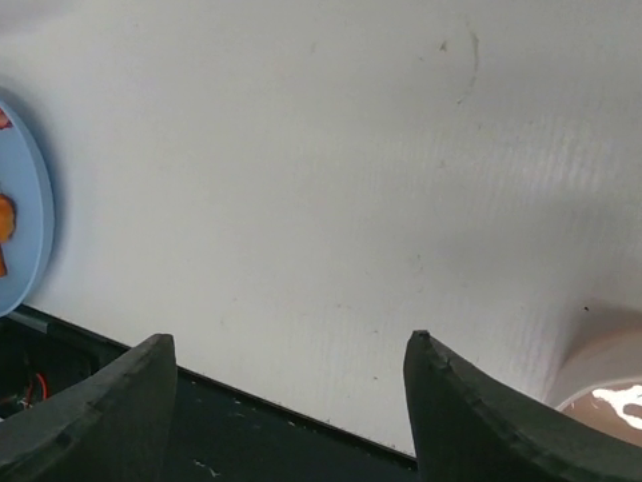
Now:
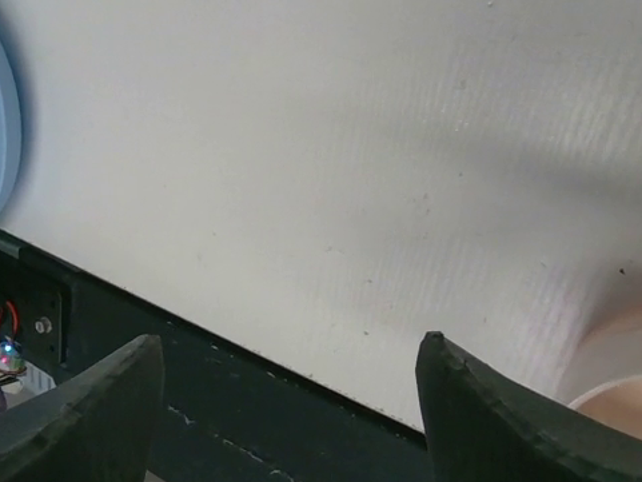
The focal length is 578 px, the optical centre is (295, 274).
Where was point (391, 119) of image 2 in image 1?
[385, 194]
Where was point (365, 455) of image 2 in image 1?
out of view
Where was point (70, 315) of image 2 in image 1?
hidden
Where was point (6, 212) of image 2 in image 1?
[37, 291]
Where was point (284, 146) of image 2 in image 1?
[295, 220]
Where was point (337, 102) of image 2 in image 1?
[338, 182]
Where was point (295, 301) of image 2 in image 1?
[310, 354]
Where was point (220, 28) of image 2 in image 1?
[236, 126]
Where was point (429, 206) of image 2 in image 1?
[422, 264]
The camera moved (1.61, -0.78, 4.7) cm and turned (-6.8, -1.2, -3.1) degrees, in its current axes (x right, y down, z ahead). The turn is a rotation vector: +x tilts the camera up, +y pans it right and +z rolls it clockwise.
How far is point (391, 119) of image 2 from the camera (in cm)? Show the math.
Same point in image 1: (385, 194)
Lens distortion: small
Without the rotation = (385, 194) rotated by (6.8, 1.2, 3.1) degrees = (406, 128)
Shift in x = 406 − 391 = 15 px
Pixels from centre = 406 − 295 = 111 px
Depth = (focal length × move right − pixels from centre × move ahead) / shift = (578 × 1.61 − 111 × 4.7) / 15 = (930.58 − 521.7) / 15 = 408.88 / 15 = 27.3 cm
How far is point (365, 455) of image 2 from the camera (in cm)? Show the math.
Same point in image 1: out of view, so can't triangulate
Depth by eye ≈ 32.7 cm
